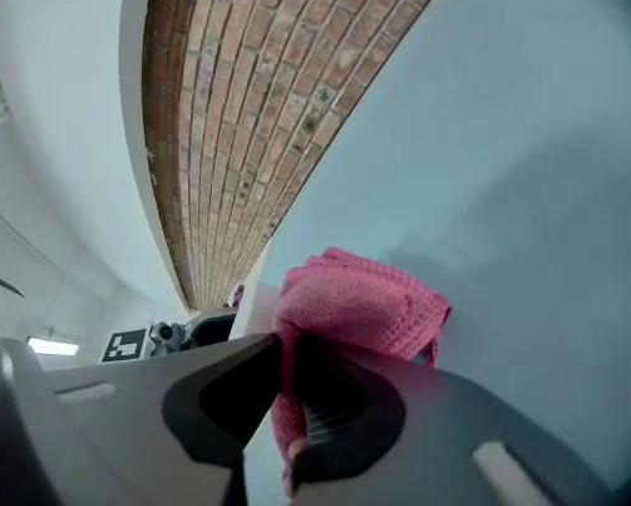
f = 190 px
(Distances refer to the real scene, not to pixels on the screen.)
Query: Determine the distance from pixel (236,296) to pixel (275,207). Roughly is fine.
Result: Roughly 58 cm
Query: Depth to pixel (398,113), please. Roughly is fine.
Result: Roughly 21 cm
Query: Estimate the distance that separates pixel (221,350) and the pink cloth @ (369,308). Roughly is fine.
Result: Roughly 8 cm
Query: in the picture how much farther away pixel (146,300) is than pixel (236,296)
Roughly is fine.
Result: Roughly 126 cm
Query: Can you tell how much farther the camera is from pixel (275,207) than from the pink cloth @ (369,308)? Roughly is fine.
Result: Roughly 57 cm
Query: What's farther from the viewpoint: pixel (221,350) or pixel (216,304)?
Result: Pixel (216,304)
